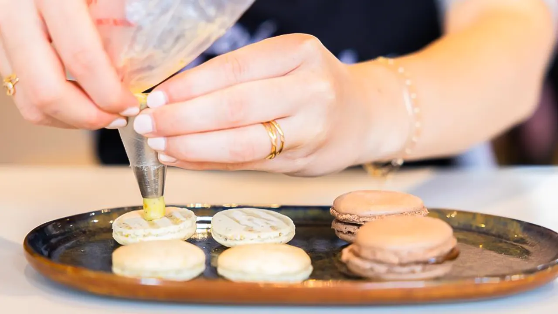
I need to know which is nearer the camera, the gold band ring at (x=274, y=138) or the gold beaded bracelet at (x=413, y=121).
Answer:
the gold band ring
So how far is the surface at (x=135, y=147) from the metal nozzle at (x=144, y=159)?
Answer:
~8 mm
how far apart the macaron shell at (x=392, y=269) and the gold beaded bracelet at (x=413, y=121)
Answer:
~196 mm
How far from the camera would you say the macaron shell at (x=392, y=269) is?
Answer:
~400 mm
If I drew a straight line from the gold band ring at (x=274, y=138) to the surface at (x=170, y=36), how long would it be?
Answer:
~71 mm
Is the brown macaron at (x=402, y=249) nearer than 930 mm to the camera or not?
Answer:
yes
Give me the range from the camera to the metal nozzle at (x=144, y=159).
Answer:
~451 mm
